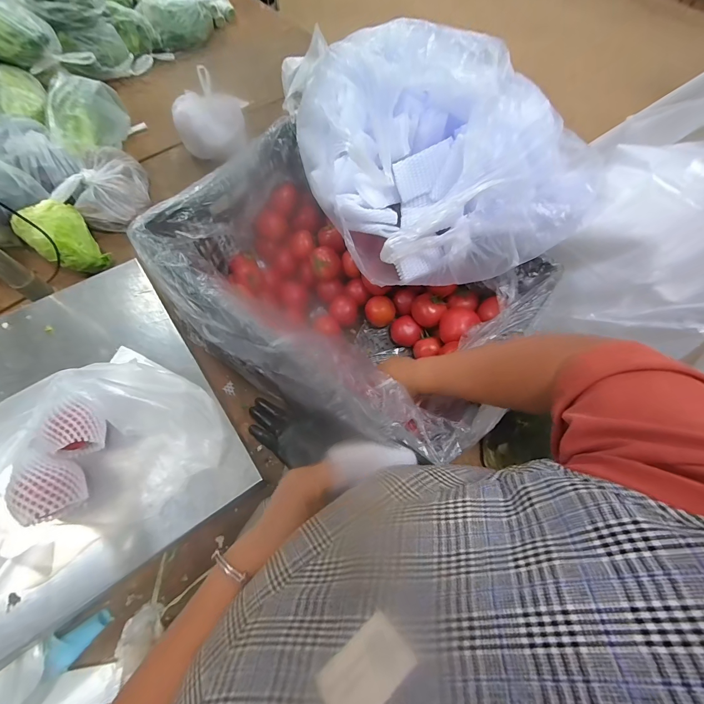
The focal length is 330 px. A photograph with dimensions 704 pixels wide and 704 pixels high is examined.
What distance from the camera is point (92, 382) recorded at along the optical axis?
416 millimetres

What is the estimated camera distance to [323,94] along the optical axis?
48.4 centimetres

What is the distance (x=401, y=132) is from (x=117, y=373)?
565 mm

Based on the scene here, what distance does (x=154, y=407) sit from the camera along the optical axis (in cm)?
43.8

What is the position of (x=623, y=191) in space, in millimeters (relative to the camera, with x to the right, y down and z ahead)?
(439, -259, 540)

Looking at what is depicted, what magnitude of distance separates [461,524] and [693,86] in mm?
739

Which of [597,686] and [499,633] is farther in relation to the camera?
[499,633]

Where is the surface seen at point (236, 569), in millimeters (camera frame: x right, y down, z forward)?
(-101, 191, 294)

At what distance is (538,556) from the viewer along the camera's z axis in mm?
190

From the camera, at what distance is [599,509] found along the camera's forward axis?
0.616ft

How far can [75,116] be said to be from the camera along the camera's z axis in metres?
0.874

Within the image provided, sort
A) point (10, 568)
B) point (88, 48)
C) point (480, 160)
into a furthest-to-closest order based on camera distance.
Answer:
point (88, 48)
point (480, 160)
point (10, 568)

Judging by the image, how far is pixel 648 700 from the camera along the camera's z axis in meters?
0.134

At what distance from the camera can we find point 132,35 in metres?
1.173

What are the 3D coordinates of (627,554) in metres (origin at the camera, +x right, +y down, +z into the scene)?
(0.139, 0.103, 0.169)

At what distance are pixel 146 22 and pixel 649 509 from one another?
181.9 cm

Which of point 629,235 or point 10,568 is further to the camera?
point 629,235

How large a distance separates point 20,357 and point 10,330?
63 mm

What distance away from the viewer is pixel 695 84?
503mm

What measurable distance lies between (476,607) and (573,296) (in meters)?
0.617

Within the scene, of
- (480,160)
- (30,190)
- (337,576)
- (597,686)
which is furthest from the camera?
(30,190)

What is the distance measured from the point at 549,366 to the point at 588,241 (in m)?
0.360

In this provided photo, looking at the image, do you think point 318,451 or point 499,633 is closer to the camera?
point 499,633
